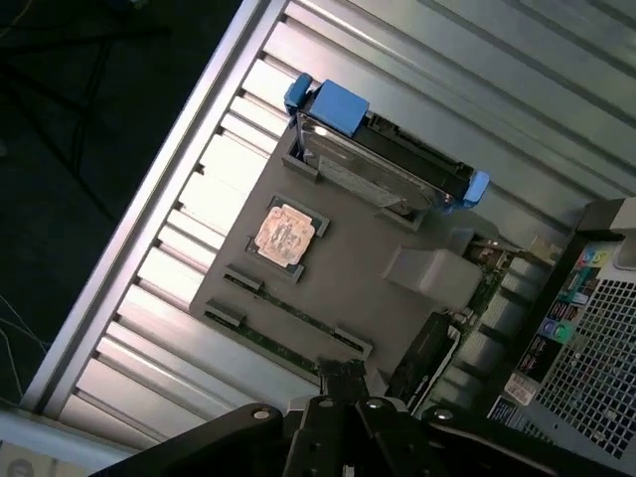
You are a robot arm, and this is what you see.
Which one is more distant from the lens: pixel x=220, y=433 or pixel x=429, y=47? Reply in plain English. Of the pair pixel x=220, y=433 and pixel x=429, y=47, the one farther out is pixel x=429, y=47.
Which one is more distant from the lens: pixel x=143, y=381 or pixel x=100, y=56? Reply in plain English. Of the pair pixel x=143, y=381 and pixel x=100, y=56, the one farther out is pixel x=100, y=56.
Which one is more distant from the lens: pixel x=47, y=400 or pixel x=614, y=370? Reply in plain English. Of the pair pixel x=47, y=400 and pixel x=614, y=370, the one farther out is pixel x=47, y=400.
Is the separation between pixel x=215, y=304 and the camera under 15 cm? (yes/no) No.
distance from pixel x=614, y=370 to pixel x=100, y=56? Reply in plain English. Straight-line distance, pixel x=614, y=370 to pixel x=100, y=56: 139 cm.
